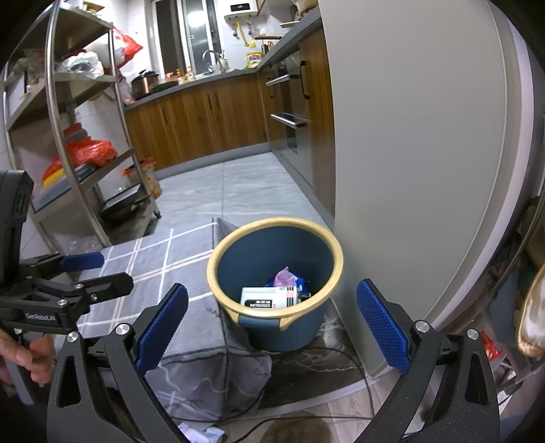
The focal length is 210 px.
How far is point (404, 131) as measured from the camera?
177 mm

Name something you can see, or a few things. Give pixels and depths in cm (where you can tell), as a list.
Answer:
- white box (267, 296): 45.0 cm
- purple wrapper (285, 277): 47.3 cm
- blue packet (301, 283): 50.0 cm
- metal shelf rack (63, 153)
- grey plaid cloth (163, 259): 47.9 cm

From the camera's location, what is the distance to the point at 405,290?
0.768 ft

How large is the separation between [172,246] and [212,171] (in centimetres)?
127.1

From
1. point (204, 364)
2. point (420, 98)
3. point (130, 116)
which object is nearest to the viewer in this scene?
point (420, 98)

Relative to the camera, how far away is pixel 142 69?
4.322ft

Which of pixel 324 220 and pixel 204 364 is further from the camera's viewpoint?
pixel 324 220

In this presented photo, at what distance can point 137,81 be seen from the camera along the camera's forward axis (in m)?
1.260

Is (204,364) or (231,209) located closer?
(204,364)

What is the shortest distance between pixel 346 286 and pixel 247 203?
78.8cm

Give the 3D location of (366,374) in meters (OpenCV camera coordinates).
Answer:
(0.225, 0.363, 0.375)

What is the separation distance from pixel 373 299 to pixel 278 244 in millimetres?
424

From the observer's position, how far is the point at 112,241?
31.71 inches

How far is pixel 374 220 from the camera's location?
11.42 inches

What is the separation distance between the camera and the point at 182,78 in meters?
1.600

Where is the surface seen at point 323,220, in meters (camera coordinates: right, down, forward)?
(0.214, -0.019, 0.893)

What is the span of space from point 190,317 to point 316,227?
31.1 cm

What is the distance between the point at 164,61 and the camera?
158.1 cm
